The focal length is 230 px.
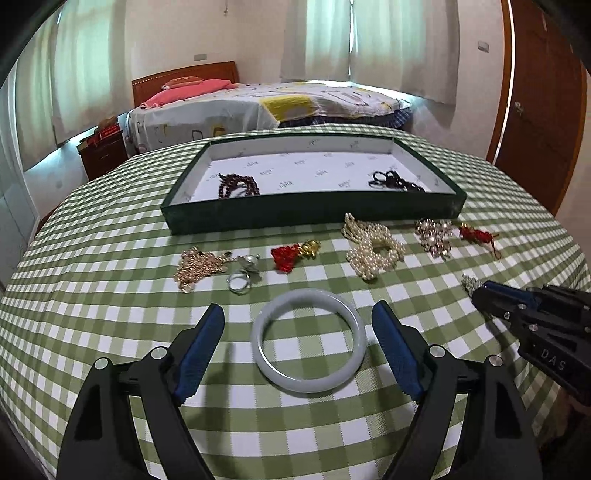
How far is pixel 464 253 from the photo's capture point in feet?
0.607

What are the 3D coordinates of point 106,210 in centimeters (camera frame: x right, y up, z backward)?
(-29.4, 5.6, -25.2)

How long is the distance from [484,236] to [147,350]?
12.87 inches

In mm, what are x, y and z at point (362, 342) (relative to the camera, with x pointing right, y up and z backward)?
(37, -56, -122)

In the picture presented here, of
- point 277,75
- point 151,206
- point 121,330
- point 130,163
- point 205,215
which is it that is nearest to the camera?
point 121,330

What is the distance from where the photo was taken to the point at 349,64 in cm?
143.2

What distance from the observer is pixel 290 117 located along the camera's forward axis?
2.107 feet

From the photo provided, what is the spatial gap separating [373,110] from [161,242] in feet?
4.070

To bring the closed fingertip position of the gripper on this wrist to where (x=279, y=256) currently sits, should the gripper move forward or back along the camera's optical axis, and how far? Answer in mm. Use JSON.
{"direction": "forward", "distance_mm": 38}

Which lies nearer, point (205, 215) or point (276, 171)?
point (205, 215)

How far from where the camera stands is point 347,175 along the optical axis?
0.294 m

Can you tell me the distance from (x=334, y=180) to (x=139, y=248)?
0.808ft

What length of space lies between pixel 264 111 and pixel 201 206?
20.44 inches

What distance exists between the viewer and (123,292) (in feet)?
0.494

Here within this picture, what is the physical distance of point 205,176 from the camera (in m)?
0.300

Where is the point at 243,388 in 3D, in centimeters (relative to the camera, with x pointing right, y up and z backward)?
(-3.1, -7.9, -10.6)

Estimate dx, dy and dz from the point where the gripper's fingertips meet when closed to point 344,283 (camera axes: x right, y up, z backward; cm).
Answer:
(3.4, 0.8, -3.3)

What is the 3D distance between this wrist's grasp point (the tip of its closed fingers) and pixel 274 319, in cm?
2.3

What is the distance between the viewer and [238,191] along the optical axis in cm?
26.2

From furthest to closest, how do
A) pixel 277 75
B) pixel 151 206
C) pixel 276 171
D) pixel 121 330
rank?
pixel 277 75, pixel 276 171, pixel 151 206, pixel 121 330

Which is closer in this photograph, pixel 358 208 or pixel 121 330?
pixel 121 330

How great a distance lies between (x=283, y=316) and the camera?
0.144 meters

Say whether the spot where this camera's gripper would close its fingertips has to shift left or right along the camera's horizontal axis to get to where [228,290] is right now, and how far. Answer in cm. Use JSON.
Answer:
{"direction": "left", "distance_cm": 5.1}

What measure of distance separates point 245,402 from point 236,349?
0.035m

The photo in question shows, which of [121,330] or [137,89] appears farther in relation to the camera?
[137,89]

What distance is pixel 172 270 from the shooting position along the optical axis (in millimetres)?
171

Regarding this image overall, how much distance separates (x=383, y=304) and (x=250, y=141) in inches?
13.13
